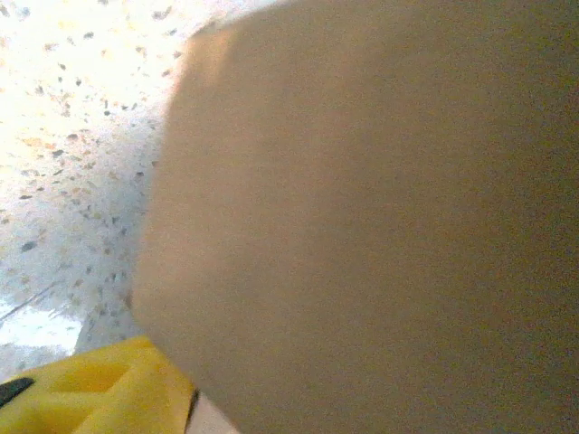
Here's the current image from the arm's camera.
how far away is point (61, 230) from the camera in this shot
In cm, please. 11.9 centimetres.
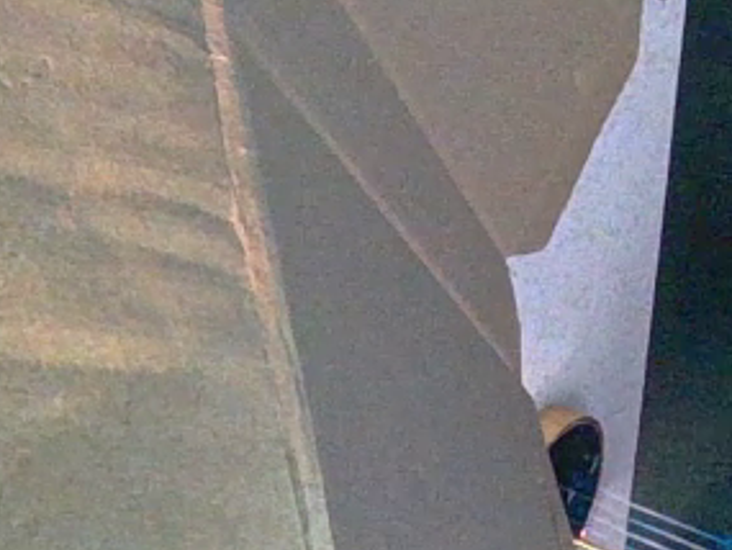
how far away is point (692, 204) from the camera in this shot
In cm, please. 61.8 centimetres.
